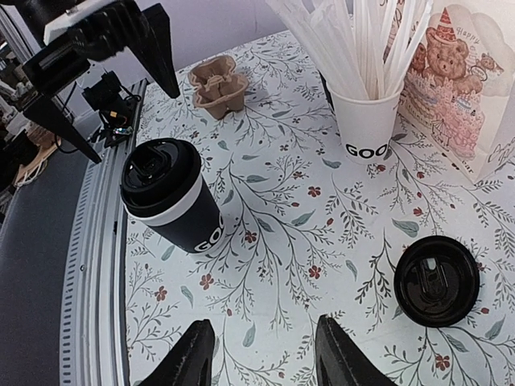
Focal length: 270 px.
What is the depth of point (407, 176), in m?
0.309
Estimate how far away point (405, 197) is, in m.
0.293
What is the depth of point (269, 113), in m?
0.457
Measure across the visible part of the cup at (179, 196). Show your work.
True size ≈ 7.9 cm
Edges: (130, 214), (207, 186)
Size in pixels = √((207 - 130)² + (214 - 186)²) = 82 px
